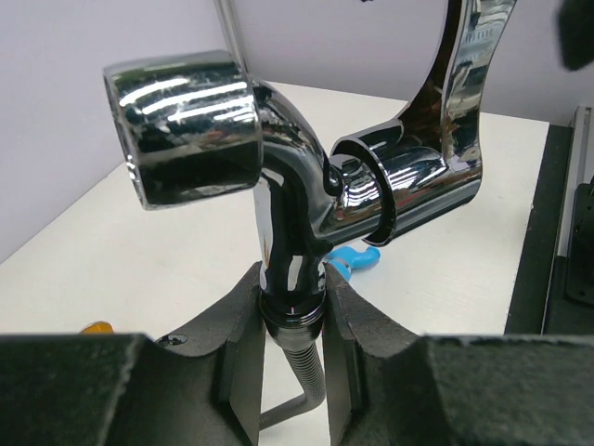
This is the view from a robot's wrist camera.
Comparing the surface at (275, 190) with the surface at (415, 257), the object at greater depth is the surface at (415, 257).
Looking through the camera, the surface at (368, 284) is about 45.7cm away.
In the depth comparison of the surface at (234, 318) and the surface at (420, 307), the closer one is the surface at (234, 318).
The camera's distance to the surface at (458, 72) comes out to 7.8cm.
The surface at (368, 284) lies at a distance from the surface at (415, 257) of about 7.4cm.
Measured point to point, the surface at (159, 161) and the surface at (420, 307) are 42.2cm apart.
